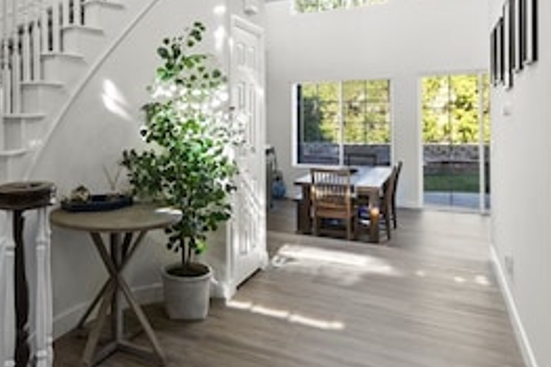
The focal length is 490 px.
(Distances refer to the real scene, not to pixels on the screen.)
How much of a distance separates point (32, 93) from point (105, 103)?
0.60 meters

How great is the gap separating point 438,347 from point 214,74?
2.08m

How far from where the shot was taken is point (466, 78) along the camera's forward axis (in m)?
8.54

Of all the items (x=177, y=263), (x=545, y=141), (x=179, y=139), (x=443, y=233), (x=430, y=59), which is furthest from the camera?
(x=430, y=59)

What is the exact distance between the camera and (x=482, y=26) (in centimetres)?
803

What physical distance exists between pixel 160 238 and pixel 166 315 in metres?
0.56

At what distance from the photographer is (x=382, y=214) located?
20.9ft

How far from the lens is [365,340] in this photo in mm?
3331

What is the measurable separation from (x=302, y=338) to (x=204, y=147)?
1.28 meters

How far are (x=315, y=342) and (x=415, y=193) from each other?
5.76 metres

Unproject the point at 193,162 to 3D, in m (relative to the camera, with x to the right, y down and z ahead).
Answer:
(-0.55, -0.14, 3.08)

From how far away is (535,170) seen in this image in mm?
2895

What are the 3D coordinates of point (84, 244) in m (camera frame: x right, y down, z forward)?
(-1.25, 0.40, 3.00)

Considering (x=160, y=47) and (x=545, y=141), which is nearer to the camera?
(x=545, y=141)

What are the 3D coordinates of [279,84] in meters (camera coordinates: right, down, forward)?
(-0.07, -1.82, 9.06)

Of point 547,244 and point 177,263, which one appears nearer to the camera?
point 547,244

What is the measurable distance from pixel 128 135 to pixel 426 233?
4261 mm

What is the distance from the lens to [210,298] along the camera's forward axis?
3725 millimetres

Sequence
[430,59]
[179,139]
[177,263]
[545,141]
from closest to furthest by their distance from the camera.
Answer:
[545,141] → [179,139] → [177,263] → [430,59]

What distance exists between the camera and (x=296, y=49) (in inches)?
350

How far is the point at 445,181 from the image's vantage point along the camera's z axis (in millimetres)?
8727

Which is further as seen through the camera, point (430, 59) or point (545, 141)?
point (430, 59)

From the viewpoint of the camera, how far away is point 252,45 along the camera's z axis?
13.7ft
